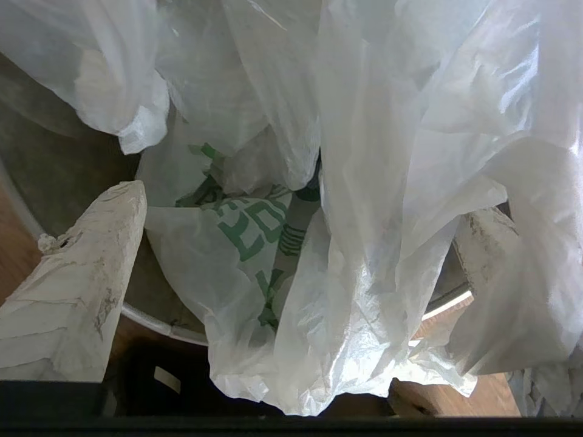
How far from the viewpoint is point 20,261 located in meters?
0.50

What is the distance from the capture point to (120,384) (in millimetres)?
498

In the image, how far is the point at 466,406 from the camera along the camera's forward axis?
773mm

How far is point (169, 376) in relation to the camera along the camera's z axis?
0.55 meters

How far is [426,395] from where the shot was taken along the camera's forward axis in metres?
0.73

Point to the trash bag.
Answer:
(373, 243)
